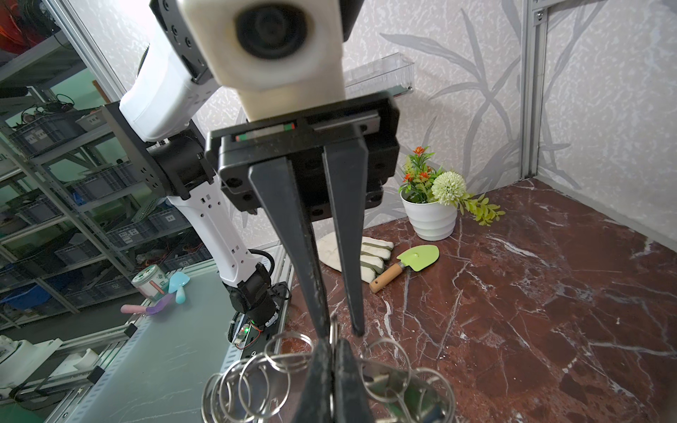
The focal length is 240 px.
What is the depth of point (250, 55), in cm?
6.3
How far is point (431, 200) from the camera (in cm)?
53.9
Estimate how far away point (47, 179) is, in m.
2.051
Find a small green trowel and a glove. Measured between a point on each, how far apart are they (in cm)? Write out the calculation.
Small green trowel: at (419, 256), depth ≈ 56.2 cm
Glove: at (374, 251), depth ≈ 61.0 cm
Gap in the image plane ≈ 9.7 cm
Depth gap = 61.0 − 56.2 = 4.8 cm
Straight-line distance = √(gap in the image plane² + depth gap²) = √(9.7² + 4.8²) = 10.8 cm
